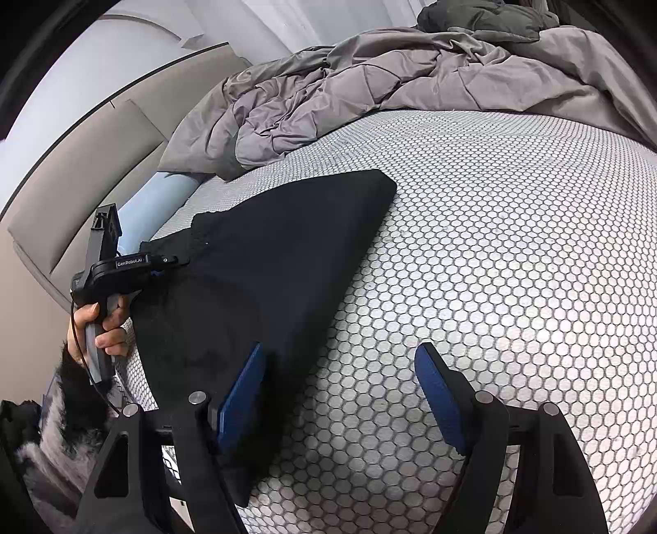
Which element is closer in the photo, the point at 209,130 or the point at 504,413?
the point at 504,413

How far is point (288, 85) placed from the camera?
0.58m

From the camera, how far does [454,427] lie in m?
0.06

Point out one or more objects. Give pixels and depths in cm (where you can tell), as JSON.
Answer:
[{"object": "light blue roll", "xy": [160, 193], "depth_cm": 63.6}, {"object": "beige upholstered headboard", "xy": [82, 173]}, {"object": "honeycomb-patterned mattress", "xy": [493, 267]}, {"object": "crumpled grey duvet", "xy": [370, 82], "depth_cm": 45.2}]

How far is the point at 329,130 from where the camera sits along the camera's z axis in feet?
1.66

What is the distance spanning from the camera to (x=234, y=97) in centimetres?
63.2

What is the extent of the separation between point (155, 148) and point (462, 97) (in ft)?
4.34

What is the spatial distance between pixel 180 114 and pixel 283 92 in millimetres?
907

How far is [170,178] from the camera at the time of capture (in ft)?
2.17

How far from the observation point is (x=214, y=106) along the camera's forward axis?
650 millimetres

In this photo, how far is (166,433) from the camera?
0.175ft

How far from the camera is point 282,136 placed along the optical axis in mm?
530

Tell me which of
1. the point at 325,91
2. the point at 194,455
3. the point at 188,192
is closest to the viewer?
the point at 194,455

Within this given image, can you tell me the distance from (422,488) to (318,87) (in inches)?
29.78

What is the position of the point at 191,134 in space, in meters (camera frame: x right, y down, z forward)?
(-0.494, -0.494, 0.645)

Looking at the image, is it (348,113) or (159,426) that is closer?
(159,426)

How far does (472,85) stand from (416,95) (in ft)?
0.42

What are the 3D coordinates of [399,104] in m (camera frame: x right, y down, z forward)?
(0.140, -0.386, 0.442)
